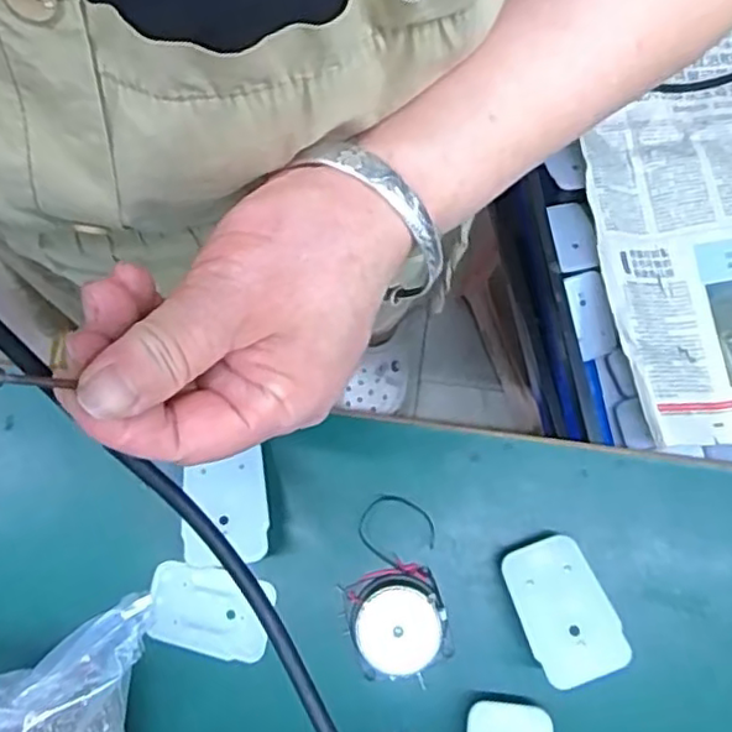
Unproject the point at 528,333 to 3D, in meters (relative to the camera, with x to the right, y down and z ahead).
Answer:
(0.144, -0.029, 0.659)

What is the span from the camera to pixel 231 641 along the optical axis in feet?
1.350

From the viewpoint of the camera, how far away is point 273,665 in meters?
0.411

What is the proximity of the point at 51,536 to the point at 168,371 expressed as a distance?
28.4 centimetres

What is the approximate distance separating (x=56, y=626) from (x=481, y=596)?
241 millimetres

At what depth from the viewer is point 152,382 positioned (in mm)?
200

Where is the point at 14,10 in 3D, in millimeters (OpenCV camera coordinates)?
(-89, -90, 188)

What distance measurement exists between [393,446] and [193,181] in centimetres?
23.6

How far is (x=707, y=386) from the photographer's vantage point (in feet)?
1.906

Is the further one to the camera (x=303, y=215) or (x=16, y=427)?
(x=16, y=427)

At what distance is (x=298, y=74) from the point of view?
0.634 feet

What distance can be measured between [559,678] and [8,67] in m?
0.342

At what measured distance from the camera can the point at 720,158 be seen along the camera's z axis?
2.035ft

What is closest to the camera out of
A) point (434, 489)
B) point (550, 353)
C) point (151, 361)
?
point (151, 361)

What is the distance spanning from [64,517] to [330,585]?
0.534 feet

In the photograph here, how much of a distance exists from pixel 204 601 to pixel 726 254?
1.567 feet

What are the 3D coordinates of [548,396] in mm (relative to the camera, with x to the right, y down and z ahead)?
(157, 26, 639)

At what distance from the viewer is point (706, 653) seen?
1.305 ft

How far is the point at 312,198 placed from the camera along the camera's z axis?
0.688 feet

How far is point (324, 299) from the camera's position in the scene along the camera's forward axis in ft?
0.682

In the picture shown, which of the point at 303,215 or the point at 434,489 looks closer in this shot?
the point at 303,215

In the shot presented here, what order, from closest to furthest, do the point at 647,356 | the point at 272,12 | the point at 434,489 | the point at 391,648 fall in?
the point at 272,12, the point at 391,648, the point at 434,489, the point at 647,356

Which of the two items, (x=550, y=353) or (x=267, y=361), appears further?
(x=550, y=353)
